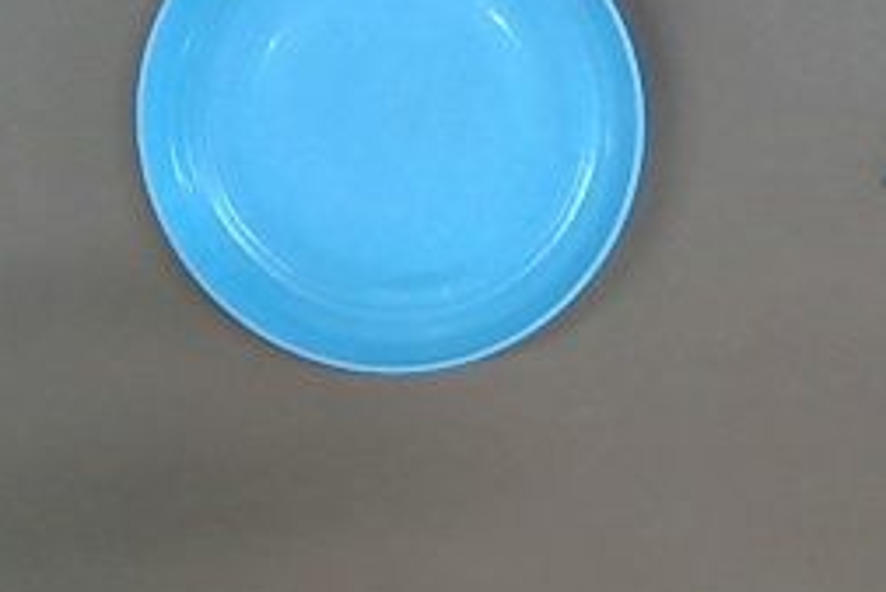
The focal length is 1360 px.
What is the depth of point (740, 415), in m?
0.571
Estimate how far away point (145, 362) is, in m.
0.567
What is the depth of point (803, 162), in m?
0.553
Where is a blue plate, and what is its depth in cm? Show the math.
Position in the image: (393, 103)
Opposite edges: (138, 120), (642, 120)
Size in pixels = 642 - 138 = 504 px
Actual size ~ 19.6 cm
Distance from the camera = focal length * actual size / size in pixels = 1360 * 19.6 / 504 = 52.9 cm
